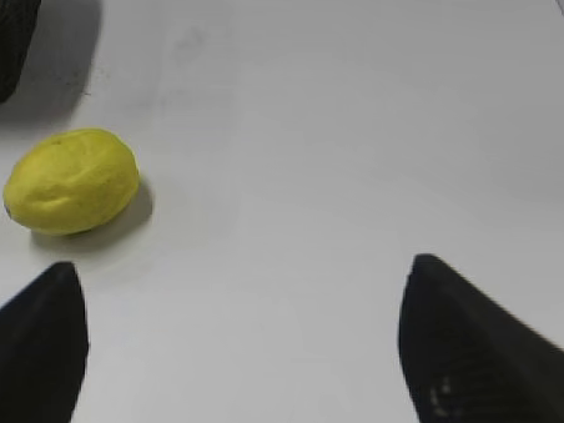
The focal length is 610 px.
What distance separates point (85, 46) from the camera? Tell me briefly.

Close to 50.1 cm.

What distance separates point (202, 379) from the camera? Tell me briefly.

Close to 34.5 cm.

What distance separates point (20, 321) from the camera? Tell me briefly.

Close to 9.2 cm.

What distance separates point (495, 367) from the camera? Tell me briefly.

Close to 8.6 cm.

